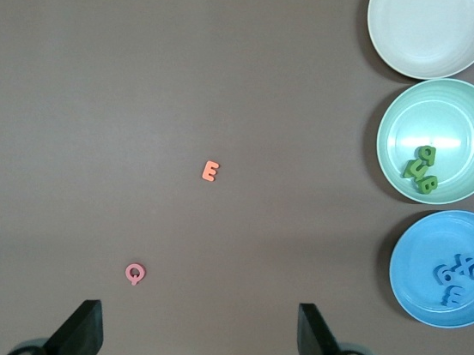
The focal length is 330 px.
Query: What is the fingertip distance to the orange letter? Write numbers in words.
Result: Forty-one centimetres.
